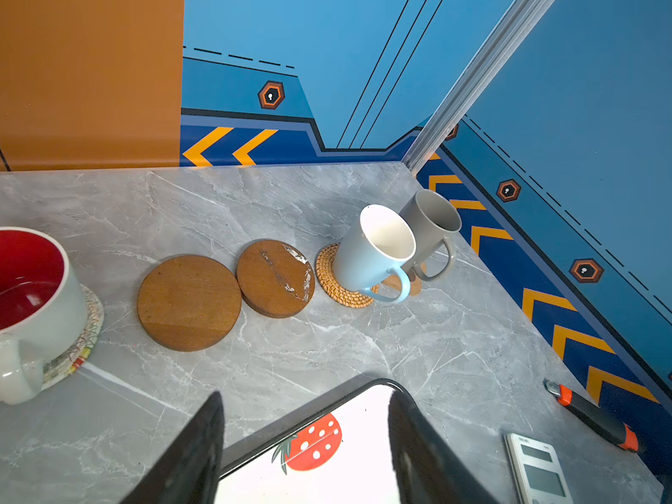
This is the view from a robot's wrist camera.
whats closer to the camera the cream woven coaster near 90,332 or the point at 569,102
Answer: the cream woven coaster near 90,332
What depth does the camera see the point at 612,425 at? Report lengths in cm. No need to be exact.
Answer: 50 cm
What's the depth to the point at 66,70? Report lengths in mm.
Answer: 279 mm
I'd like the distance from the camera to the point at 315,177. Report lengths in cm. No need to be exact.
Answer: 55 cm
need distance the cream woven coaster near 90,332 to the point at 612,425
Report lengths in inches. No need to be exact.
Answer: 29 in
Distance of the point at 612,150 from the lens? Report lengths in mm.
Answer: 531 mm
